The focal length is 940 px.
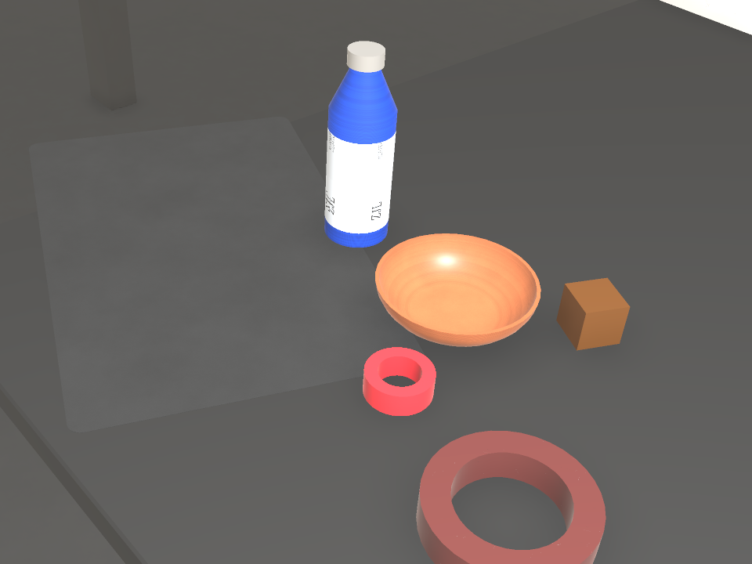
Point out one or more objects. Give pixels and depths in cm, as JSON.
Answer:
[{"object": "bottle", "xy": [360, 150], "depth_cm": 76.6}]

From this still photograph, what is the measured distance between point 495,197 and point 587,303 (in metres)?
0.214

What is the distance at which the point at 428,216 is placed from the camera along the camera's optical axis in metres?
0.871

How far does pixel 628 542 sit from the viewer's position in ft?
1.939

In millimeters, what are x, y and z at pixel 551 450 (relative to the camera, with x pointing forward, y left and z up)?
(616, -114, -110)

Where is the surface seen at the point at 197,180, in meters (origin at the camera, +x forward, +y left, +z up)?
(0.895, 0.170, 0.096)

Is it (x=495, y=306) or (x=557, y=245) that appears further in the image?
(x=557, y=245)

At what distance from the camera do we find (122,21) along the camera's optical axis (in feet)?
7.784

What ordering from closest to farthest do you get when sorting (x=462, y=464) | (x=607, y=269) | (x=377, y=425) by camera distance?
(x=462, y=464), (x=377, y=425), (x=607, y=269)

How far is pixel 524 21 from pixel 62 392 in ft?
9.035

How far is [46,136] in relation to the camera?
2358mm

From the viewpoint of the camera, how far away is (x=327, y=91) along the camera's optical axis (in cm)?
265.2

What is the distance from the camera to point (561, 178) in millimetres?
940

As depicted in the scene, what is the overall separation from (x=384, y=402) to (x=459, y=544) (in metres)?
0.135

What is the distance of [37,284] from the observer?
757mm

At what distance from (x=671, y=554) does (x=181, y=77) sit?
7.625ft

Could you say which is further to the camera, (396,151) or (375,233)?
(396,151)

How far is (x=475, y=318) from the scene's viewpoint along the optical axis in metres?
0.751
